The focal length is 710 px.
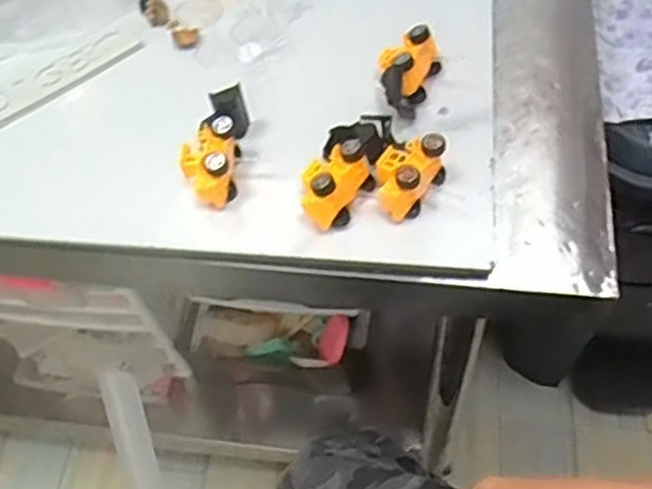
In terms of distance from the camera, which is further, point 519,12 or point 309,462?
point 309,462

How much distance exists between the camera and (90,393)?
1029 mm

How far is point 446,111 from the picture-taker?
1.635ft

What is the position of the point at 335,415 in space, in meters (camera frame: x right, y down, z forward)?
(0.013, 0.243, 1.007)

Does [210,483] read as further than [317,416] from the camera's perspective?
Yes

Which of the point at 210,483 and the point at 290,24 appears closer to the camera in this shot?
the point at 290,24

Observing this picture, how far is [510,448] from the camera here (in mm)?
1163

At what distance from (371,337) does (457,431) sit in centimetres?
23.8

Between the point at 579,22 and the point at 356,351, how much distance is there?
63.5 cm

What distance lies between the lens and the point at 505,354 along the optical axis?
117.5 cm

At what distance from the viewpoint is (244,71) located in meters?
0.538

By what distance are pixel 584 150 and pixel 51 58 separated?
0.404 m

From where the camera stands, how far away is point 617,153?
25.98 inches

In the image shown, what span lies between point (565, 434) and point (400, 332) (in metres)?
0.344

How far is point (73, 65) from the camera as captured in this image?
54.7 cm

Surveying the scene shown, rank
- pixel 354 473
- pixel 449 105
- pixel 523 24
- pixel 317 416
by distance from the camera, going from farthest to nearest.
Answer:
pixel 317 416 > pixel 354 473 > pixel 523 24 > pixel 449 105

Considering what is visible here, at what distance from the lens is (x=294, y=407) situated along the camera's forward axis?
1007 mm

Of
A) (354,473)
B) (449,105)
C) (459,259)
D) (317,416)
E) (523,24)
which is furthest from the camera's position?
(317,416)

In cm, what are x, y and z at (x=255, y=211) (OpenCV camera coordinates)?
(-4.7, -2.2, 47.9)

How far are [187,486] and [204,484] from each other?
2.7 cm

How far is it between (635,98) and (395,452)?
1.454 ft

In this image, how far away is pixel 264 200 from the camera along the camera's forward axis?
48.1 cm

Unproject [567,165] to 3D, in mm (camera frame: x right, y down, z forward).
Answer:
(167, -54, 484)
